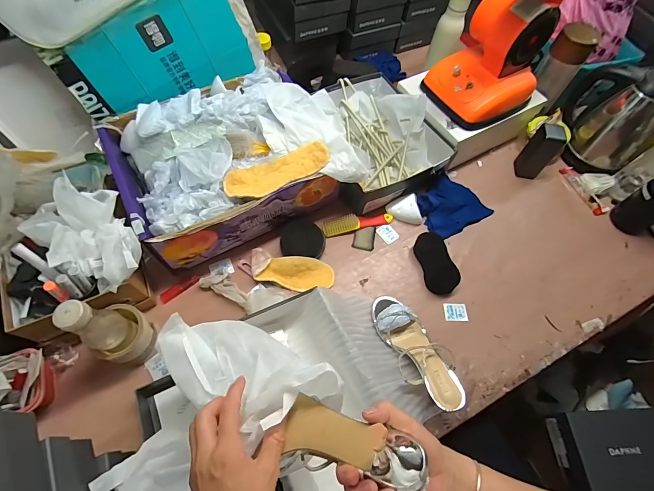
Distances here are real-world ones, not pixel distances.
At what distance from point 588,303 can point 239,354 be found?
705 millimetres

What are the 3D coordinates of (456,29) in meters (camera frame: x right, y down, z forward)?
(0.324, -0.544, 0.850)

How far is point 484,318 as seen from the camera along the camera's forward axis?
2.222 feet

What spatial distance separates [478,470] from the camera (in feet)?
1.162

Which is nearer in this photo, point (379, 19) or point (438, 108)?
point (438, 108)

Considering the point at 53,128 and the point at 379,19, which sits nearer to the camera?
the point at 53,128

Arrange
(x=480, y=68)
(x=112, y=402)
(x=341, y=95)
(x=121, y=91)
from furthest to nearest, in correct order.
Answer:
1. (x=341, y=95)
2. (x=480, y=68)
3. (x=121, y=91)
4. (x=112, y=402)

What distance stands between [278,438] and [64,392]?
0.460m

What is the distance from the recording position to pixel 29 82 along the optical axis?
0.634 metres

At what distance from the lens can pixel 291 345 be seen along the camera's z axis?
631 mm

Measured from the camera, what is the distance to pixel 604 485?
2.299ft

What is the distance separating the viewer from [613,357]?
3.057 ft

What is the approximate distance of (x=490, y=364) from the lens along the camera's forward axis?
632mm

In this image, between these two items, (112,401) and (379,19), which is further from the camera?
(379,19)

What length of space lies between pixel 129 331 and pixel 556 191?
3.174 ft

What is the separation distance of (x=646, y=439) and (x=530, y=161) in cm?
66.0

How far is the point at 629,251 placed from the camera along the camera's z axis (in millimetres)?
754

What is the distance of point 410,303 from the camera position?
693 millimetres

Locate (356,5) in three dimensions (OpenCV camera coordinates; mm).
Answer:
(75, -616, 868)

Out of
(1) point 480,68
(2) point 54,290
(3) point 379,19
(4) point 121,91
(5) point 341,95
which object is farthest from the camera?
(3) point 379,19

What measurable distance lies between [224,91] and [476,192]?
2.017ft

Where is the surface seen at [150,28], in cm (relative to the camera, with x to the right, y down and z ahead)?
(-32.1, -39.6, 61.7)

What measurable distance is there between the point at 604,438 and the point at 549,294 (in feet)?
1.155
